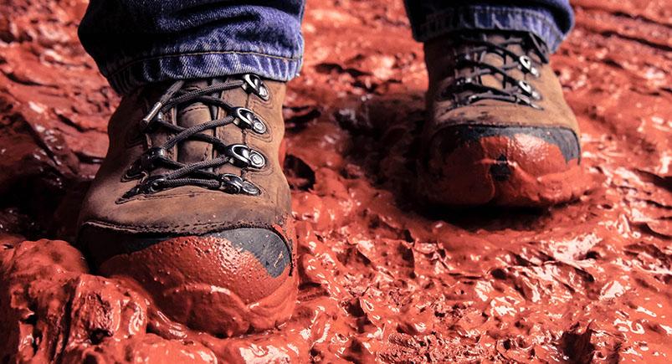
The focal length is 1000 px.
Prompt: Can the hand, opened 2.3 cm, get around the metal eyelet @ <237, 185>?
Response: Yes

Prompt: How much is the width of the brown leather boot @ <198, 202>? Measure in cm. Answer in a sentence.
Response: The brown leather boot @ <198, 202> is roughly 11.3 cm across.

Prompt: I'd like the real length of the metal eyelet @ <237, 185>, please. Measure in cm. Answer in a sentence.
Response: The true length of the metal eyelet @ <237, 185>, not its pixel size, is 2.4 cm.

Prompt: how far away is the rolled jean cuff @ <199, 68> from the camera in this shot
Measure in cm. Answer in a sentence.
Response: The depth of the rolled jean cuff @ <199, 68> is 58.5 cm.

